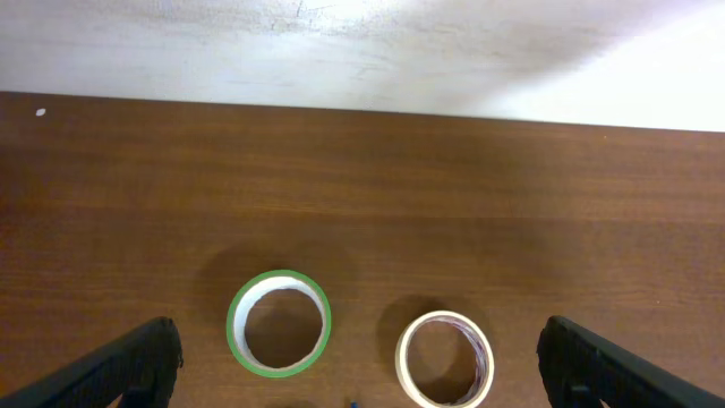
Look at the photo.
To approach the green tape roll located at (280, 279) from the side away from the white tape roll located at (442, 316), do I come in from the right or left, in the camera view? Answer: Left.
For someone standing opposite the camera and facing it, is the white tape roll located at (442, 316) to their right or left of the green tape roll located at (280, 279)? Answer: Left.
